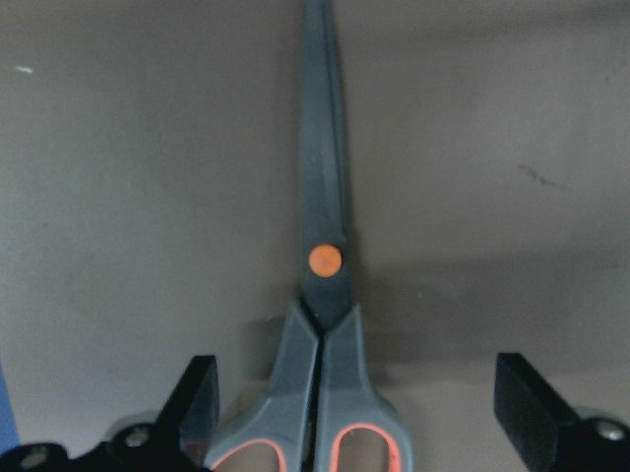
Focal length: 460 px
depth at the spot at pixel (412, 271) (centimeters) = 14.7
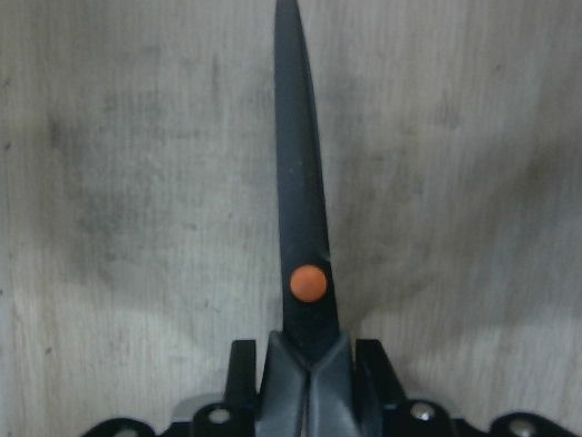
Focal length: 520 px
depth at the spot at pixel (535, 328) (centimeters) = 16.3
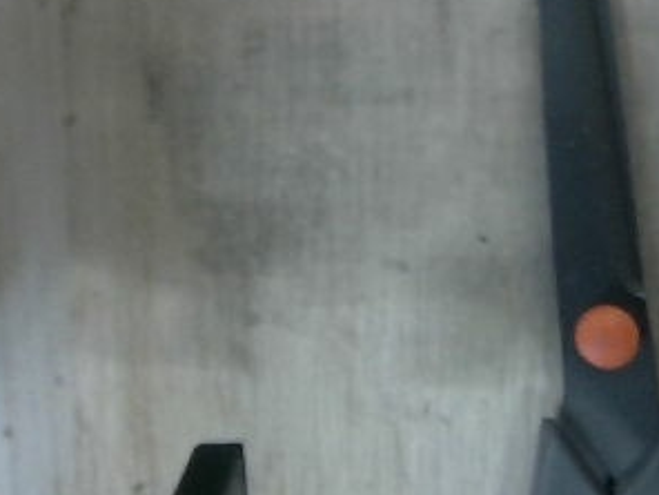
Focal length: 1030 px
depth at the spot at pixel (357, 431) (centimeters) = 17.8
